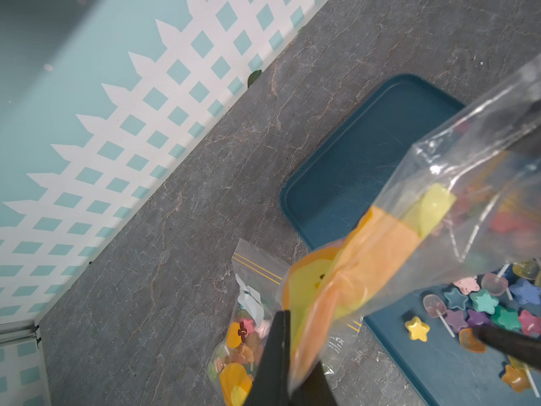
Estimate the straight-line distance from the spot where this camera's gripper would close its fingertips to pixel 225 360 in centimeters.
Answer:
28.0

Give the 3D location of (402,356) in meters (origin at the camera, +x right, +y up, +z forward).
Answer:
(0.155, -0.168, 0.258)

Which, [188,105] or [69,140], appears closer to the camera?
[69,140]

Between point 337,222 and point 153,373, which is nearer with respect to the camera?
point 337,222

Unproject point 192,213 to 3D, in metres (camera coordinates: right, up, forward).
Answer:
(-0.145, -0.017, 0.443)

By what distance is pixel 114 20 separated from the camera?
1.059 feet

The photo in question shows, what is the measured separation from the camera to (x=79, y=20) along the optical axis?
30.7 centimetres

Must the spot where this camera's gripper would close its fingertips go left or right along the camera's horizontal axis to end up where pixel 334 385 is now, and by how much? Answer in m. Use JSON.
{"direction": "right", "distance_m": 0.073}

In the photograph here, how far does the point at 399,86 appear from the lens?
0.33 metres

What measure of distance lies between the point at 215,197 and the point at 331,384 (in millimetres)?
317

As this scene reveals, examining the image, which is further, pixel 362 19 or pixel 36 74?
pixel 362 19

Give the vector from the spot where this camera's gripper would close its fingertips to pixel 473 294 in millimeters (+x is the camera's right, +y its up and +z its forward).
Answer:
(213, -46, 136)

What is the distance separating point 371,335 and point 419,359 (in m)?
0.05

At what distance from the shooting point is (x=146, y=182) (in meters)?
0.52

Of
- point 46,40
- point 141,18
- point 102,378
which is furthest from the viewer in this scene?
point 102,378

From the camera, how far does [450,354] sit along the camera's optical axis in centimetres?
23.9

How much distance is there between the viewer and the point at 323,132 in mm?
366

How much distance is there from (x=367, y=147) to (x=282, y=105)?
175 mm

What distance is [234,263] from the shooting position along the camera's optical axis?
32.0 cm

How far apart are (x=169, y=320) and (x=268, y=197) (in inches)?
10.28

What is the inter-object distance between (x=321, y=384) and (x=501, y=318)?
27.6 cm

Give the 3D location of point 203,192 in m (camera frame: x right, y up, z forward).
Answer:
(-0.125, 0.020, 0.442)

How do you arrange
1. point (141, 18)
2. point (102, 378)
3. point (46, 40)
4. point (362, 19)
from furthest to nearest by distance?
point (102, 378) > point (362, 19) > point (141, 18) > point (46, 40)

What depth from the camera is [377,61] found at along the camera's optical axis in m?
0.35

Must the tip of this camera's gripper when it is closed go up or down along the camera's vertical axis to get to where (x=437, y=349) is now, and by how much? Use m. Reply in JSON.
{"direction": "down", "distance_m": 0.107}

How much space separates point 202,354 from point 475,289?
37.9cm

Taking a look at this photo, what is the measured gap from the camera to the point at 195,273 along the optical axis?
1.340 ft
